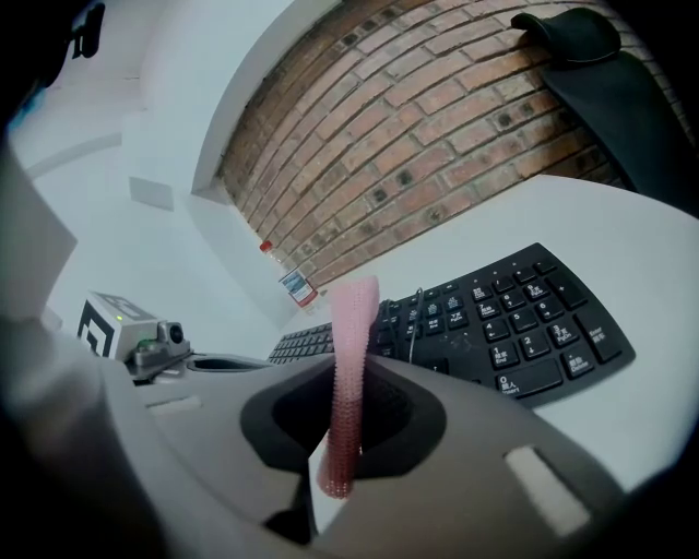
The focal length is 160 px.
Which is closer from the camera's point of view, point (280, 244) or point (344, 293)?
point (344, 293)

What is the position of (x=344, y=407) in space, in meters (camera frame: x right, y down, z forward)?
(-0.003, 0.073, 0.076)

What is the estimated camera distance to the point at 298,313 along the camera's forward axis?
0.54 meters

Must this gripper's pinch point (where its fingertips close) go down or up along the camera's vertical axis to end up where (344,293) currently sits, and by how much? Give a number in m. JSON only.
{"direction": "up", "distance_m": 0.041}

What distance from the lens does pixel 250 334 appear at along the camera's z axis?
54.1 centimetres

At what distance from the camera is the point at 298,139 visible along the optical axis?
0.40 m

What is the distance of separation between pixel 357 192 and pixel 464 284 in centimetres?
38.6

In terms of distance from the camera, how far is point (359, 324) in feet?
0.31

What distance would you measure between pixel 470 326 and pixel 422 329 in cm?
4.0

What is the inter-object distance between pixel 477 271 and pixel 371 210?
358 mm

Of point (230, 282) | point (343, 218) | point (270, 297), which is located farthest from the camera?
point (270, 297)

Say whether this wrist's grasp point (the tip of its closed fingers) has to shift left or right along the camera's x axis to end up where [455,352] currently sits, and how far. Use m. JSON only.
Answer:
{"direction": "right", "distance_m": 0.079}

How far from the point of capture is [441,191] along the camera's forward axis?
1.146 feet

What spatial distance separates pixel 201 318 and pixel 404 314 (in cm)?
67.6

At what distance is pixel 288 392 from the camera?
0.06 metres

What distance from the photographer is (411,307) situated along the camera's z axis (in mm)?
164

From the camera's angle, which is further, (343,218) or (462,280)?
(343,218)

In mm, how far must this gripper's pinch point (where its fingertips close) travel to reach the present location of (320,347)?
119

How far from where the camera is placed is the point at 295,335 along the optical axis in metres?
0.30

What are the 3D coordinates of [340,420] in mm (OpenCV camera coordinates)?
(-6, 82, 74)

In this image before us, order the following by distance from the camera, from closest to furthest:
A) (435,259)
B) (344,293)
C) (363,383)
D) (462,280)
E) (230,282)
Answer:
(363,383) < (344,293) < (462,280) < (435,259) < (230,282)

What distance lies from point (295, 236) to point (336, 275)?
0.21 metres

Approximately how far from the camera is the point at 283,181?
1.612ft

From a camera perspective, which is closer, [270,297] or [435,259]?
[435,259]

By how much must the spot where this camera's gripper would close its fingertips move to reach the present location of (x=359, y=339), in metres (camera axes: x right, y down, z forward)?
(0.012, -0.017, -0.018)

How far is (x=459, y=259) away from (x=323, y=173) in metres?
0.42

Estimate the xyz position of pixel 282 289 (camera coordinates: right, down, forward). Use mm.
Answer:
(-294, 67, 685)
